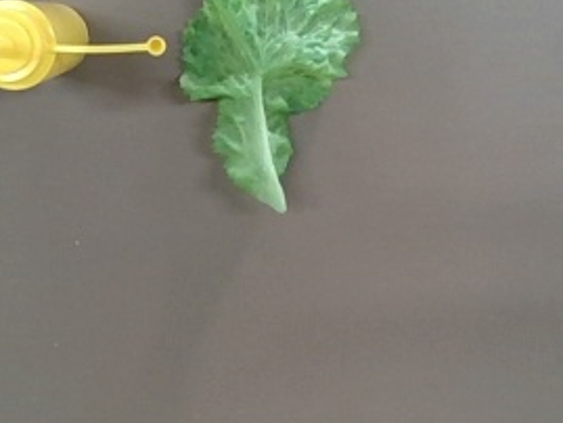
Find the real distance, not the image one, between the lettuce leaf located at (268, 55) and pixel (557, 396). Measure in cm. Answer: 35.2
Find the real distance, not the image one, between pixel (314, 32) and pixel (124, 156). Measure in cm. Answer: 15.9
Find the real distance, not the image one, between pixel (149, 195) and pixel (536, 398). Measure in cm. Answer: 34.1
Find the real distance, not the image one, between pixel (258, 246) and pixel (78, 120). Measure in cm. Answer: 16.0
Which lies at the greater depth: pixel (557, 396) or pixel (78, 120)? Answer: pixel (557, 396)
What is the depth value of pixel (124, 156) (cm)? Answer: 57.7
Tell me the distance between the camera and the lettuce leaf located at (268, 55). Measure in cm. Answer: 54.9
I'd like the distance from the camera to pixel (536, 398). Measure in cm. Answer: 65.6
